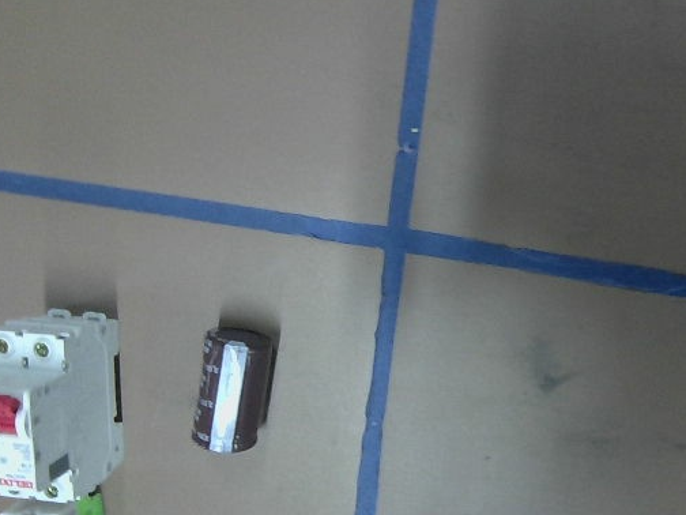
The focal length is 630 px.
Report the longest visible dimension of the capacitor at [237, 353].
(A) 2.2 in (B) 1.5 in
A

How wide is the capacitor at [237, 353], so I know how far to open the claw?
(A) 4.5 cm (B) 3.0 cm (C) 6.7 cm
B

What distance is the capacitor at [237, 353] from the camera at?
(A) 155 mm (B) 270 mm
B

